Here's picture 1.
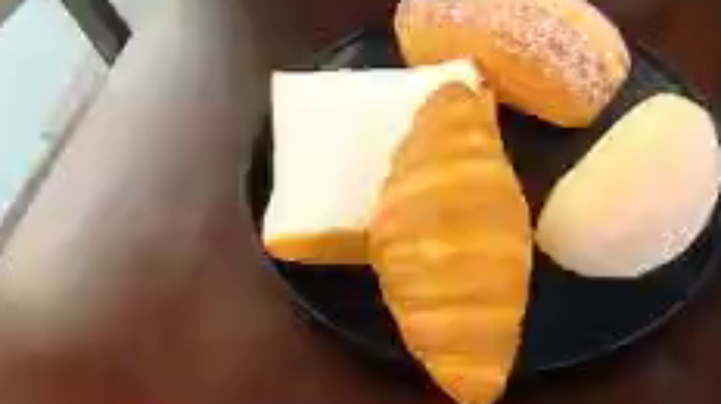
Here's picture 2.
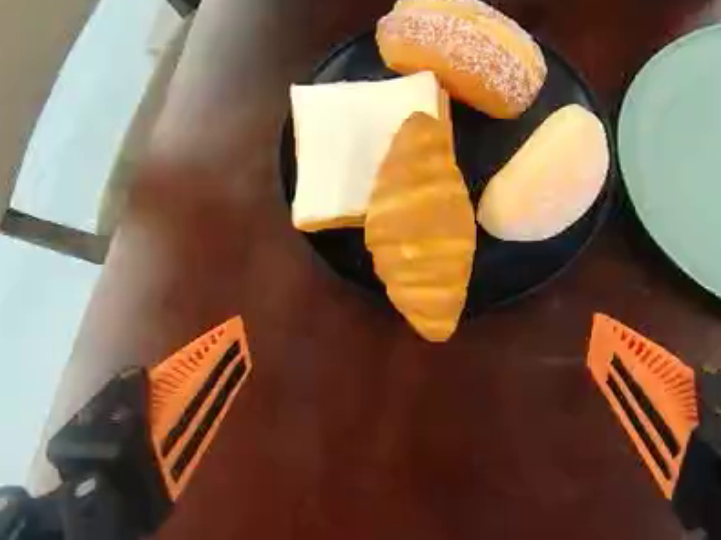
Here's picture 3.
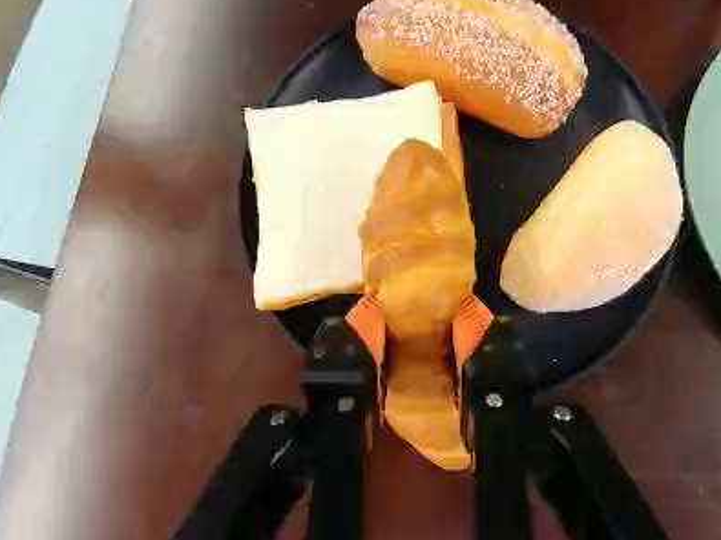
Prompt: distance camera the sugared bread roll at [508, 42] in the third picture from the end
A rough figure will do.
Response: 40 centimeters, roughly.

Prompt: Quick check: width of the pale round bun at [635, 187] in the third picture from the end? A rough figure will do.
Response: I'd estimate 6 centimeters.

